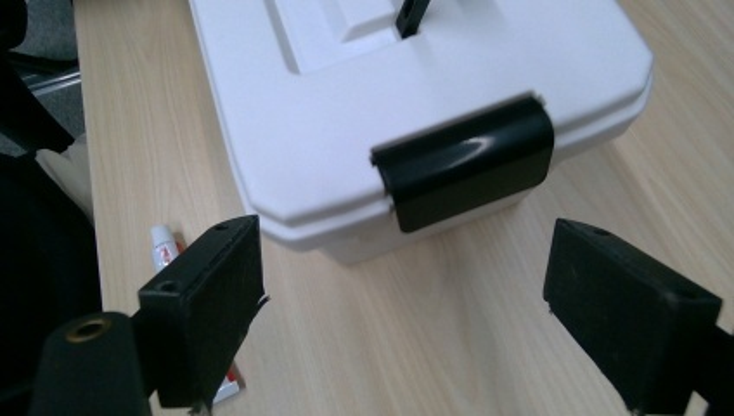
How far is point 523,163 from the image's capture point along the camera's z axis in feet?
0.478

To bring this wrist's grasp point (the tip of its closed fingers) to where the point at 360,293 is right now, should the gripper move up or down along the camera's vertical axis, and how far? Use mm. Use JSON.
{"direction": "down", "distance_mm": 55}

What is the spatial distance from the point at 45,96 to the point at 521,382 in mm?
1501

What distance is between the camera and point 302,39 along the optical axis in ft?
0.564

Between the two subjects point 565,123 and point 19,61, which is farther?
point 19,61

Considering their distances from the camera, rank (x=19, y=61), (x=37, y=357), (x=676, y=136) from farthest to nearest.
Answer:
(x=19, y=61)
(x=37, y=357)
(x=676, y=136)

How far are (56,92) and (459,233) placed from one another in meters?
1.413

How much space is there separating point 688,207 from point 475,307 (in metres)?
0.174

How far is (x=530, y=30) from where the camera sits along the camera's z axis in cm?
15.6

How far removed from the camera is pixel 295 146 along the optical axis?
0.147m

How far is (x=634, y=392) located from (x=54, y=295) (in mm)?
438

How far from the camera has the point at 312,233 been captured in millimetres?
147

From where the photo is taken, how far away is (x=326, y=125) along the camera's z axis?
0.149 meters

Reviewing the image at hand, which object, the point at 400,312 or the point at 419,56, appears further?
the point at 400,312

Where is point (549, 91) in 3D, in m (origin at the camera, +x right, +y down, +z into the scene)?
(0.071, -0.046, 0.146)

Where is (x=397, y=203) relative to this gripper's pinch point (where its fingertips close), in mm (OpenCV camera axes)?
(3, -8, 29)

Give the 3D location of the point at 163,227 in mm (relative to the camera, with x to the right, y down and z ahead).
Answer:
(-153, 15, 282)

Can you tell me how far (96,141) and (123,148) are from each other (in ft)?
0.094

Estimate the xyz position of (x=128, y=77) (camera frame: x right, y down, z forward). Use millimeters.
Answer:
(-225, -123, 353)

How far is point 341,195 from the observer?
0.458 ft

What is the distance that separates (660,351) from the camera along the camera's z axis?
64 mm

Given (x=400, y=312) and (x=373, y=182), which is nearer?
(x=373, y=182)

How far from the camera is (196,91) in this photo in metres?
0.342

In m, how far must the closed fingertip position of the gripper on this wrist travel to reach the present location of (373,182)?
0.032

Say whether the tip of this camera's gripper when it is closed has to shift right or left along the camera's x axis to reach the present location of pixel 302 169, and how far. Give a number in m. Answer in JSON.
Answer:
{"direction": "left", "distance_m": 0.033}

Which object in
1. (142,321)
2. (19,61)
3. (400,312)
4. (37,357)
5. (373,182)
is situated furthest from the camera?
(19,61)
